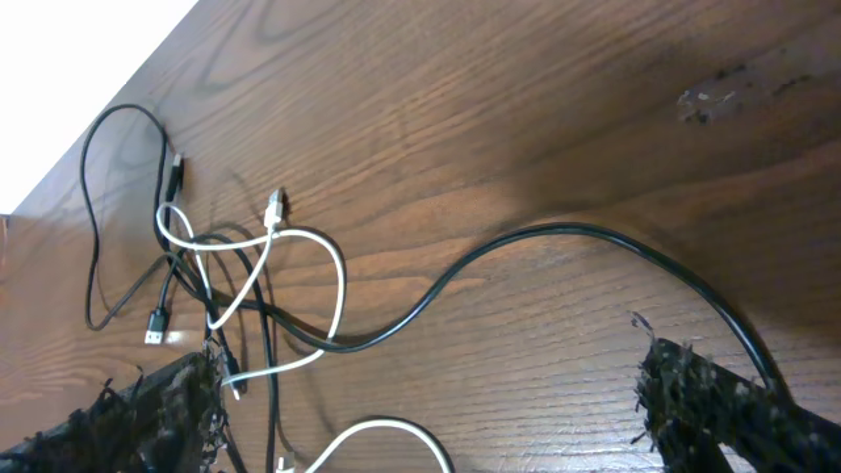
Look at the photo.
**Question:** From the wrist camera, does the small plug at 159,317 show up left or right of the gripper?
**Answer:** left

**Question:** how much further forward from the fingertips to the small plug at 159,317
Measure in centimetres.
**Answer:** about 23.7 centimetres

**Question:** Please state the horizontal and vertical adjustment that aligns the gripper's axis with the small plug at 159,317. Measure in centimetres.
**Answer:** left by 22.9 centimetres / down by 15.1 centimetres

